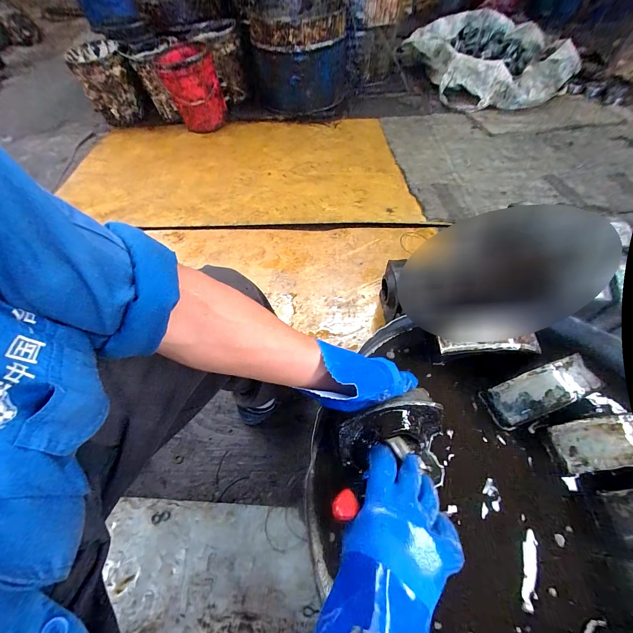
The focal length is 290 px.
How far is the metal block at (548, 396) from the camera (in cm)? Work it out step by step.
Edges: (491, 415), (590, 370)
Real span ~ 16.7 cm
Apparent span = sqrt((590 - 491)**2 + (415 - 370)**2) = 109 px
Distance from the camera = focal length * real span / apparent span = 290 * 16.7 / 109 = 44.4 cm
